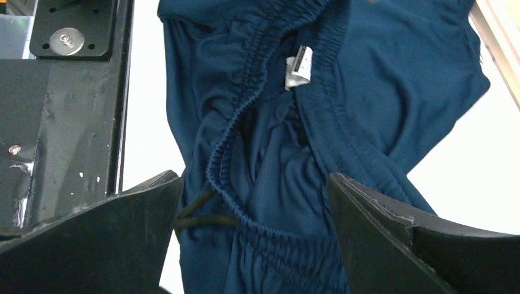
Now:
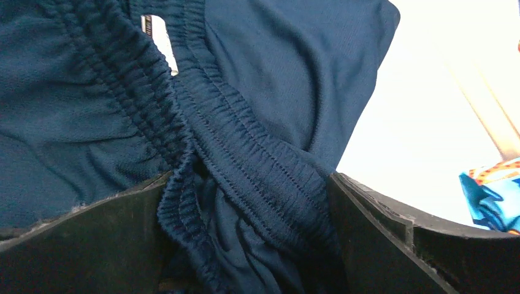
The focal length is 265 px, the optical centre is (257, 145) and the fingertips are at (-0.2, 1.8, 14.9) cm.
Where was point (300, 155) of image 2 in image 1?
[378, 155]
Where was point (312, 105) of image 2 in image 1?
[397, 129]
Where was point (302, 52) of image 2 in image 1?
[399, 93]
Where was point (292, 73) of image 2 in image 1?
[387, 105]
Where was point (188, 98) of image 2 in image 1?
[310, 99]
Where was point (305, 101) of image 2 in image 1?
[392, 125]
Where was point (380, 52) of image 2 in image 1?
[463, 107]
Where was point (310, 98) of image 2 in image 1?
[397, 124]
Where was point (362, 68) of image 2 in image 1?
[443, 114]
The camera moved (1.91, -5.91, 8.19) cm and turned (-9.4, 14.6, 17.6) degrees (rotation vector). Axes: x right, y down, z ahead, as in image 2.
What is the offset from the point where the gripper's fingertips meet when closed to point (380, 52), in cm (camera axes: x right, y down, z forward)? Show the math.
Match in image 1: (463, 107)
Lens distortion: small
Without the rotation = (463, 107) rotated by (9.4, -14.6, -17.6) degrees = (355, 24)
Disparity in y = 24 - 52 = -28 px
Pixels from centre = 24 - 145 = -121 px
Depth = (focal length · move down - pixels from centre · move ahead) / disparity = (265 · (-5.91) - (-121) · 8.19) / (-28) = (-1566.15 - (-990.99)) / (-28) = -575.16 / (-28) = 20.5 cm
Right of the camera ≈ 9.6 cm
Down from the camera ≈ -7.3 cm
From the fingertips = (right, down, depth) - fingertips = (9.6, -7.3, 20.5) - (-0.2, 1.8, 14.9) = (9.8, -9.1, 5.6) cm
Would the fingertips close on that exact spot? no
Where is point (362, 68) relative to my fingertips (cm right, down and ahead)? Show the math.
Match in image 1: (443, 114)
Lens distortion: small
Without the rotation = (443, 114) rotated by (9.4, -14.6, -17.6) degrees = (340, 34)
Disparity in y = 34 - 68 = -34 px
Pixels from centre = 34 - 145 = -111 px
Depth = (focal length · move down - pixels from centre · move ahead) / disparity = (265 · (-5.91) - (-111) · 8.19) / (-34) = (-1566.15 - (-909.09)) / (-34) = -657.06 / (-34) = 19.3 cm
Right of the camera = (x - centre x) · depth / focal length = (362 - 257) · 19.3 / 265 = 7.6 cm
Down from the camera = (y - centre y) · depth / focal length = (68 - 145) · 19.3 / 265 = -5.6 cm
From the fingertips = (right, down, depth) - fingertips = (7.6, -5.6, 19.3) - (-0.2, 1.8, 14.9) = (7.8, -7.4, 4.4) cm
Would the fingertips close on that exact spot? no
